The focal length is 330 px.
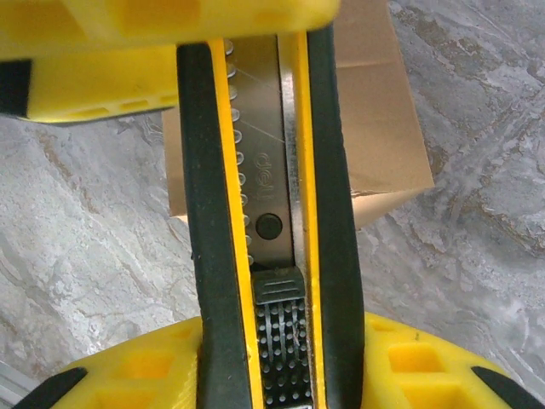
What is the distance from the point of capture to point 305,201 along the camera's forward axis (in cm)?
7.5

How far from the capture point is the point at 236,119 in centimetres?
7.6

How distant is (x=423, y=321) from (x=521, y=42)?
31.2cm

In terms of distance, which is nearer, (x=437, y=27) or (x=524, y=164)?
(x=524, y=164)

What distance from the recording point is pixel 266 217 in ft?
0.262

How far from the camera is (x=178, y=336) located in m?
0.078

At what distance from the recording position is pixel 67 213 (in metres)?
0.346

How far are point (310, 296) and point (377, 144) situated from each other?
11.4 cm

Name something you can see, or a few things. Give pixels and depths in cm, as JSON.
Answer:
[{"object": "yellow-and-black utility knife", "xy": [264, 170], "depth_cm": 7.9}]

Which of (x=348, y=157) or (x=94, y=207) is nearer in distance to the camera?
(x=348, y=157)

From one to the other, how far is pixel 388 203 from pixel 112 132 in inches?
12.05

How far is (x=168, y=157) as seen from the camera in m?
0.170

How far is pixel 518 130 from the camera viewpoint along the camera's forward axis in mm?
332

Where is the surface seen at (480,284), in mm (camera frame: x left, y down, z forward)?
(-192, 73, 305)

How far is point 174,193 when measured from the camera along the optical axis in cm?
16.5

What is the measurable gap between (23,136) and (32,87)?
37.1 centimetres

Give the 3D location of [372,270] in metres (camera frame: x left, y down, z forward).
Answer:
(-0.094, 0.062, 0.315)

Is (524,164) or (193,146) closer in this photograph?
(193,146)
